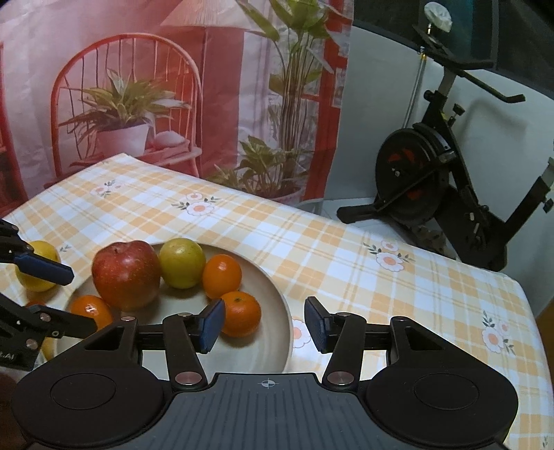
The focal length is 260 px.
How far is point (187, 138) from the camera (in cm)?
65.4
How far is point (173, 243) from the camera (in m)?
0.222
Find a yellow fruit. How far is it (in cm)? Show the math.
Pixel: (181, 257)
Endpoints: (182, 238), (182, 288)
Span in the image = 288 − 238 = 50 px
Actual span ≈ 4.5 cm
Distance = focal length × actual span / span in the image = 260 × 4.5 / 50 = 23.4 cm
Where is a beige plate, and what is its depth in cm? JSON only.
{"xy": [264, 352], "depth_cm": 18.9}
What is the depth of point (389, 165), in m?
1.172
